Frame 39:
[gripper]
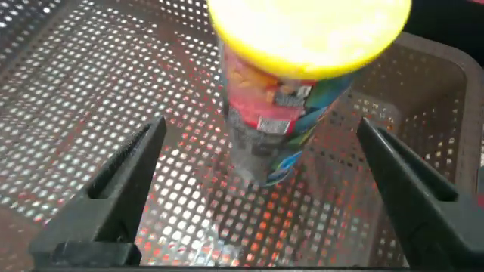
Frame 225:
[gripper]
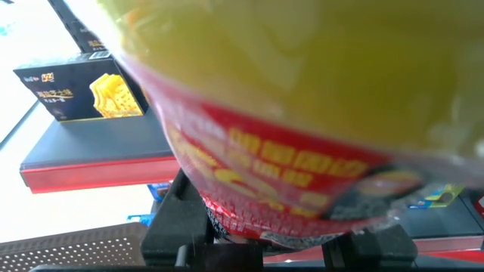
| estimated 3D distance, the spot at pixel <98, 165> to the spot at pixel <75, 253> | 12.3 cm. |
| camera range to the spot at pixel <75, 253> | 33.7 cm. |
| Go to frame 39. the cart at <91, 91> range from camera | 28.3 cm. |
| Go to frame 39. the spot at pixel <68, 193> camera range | 25.0 cm. |
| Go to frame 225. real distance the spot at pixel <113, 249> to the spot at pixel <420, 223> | 69.9 cm. |
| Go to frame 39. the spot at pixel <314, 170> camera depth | 26.3 cm. |
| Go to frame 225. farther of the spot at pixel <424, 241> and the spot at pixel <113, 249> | The spot at pixel <424, 241>. |
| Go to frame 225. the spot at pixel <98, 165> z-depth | 35.1 cm. |
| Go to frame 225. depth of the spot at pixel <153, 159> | 34.2 cm. |
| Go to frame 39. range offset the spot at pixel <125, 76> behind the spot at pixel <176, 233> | 4.1 cm. |
